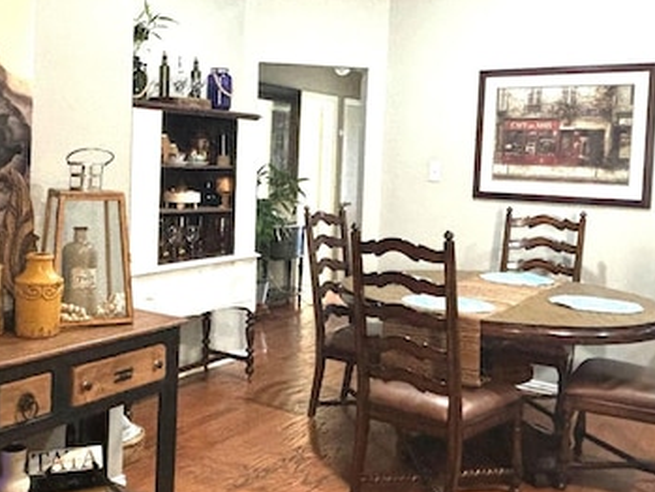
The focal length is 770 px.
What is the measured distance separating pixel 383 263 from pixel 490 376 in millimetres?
2131

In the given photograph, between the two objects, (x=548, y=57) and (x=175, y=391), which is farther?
(x=548, y=57)

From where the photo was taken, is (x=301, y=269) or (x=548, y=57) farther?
(x=301, y=269)

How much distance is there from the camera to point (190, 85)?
14.1 feet

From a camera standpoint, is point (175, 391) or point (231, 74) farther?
point (231, 74)

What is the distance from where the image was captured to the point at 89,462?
253cm

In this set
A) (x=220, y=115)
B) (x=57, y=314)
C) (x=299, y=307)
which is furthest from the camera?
(x=299, y=307)

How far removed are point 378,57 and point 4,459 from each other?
3.78 m

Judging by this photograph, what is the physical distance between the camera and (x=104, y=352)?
2.29 meters

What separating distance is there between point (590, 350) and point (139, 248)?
9.00ft

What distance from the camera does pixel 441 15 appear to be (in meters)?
5.04

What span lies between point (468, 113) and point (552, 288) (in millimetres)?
1604

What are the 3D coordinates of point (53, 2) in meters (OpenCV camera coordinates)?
(-0.93, -0.83, 2.48)

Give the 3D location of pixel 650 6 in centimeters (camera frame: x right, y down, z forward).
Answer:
(177, -133, 440)

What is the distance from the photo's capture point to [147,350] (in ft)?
8.06

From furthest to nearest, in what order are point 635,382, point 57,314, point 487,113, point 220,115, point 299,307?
point 299,307 → point 487,113 → point 220,115 → point 635,382 → point 57,314

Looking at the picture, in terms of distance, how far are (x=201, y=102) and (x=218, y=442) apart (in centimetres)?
178

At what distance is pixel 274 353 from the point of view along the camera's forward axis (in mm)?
5194

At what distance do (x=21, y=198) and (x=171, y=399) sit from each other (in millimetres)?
834

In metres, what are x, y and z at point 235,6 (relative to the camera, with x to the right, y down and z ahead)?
(-0.60, -1.56, 4.88)

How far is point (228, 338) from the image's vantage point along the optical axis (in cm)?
487

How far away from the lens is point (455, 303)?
2672mm

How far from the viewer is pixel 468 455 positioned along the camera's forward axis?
359cm
